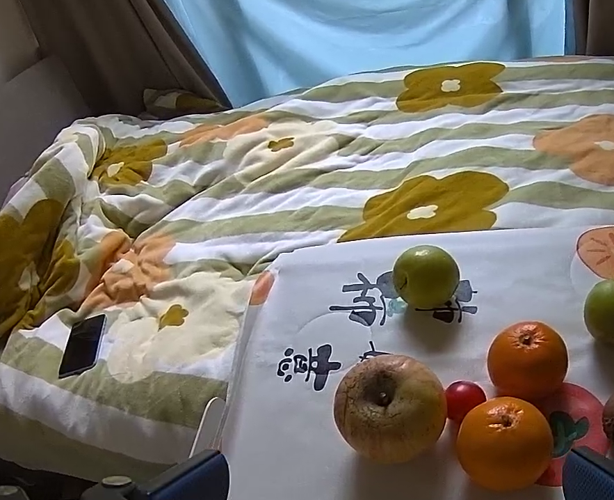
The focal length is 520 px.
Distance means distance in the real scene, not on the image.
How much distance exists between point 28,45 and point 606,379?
6.187 feet

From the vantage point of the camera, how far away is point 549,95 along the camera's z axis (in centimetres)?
108.8

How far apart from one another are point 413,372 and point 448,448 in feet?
0.214

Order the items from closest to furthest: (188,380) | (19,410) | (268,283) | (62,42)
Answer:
1. (268,283)
2. (188,380)
3. (19,410)
4. (62,42)

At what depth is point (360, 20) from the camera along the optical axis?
5.223 feet

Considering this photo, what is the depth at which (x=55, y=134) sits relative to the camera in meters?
1.486

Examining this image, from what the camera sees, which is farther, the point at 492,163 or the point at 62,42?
the point at 62,42

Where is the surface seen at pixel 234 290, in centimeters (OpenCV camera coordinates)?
(-12.1, 6.4, 86.3)

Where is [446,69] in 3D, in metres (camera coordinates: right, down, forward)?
(0.351, -0.492, 1.301)

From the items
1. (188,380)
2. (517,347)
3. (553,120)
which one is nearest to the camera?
(517,347)

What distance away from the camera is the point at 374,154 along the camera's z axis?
110.2 cm

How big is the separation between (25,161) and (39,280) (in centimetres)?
56.1

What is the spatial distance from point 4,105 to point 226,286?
1019 millimetres

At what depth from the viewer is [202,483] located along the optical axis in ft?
0.395

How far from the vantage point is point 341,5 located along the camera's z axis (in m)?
1.573

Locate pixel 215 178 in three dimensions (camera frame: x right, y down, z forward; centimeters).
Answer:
(-21.5, -16.8, 119.3)

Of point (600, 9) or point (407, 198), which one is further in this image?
point (600, 9)

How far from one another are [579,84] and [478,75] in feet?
0.853

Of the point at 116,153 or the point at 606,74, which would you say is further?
the point at 116,153

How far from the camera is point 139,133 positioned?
4.850 ft

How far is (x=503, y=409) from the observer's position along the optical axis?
0.287m

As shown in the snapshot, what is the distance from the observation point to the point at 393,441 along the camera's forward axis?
296 mm

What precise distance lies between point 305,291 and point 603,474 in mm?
410
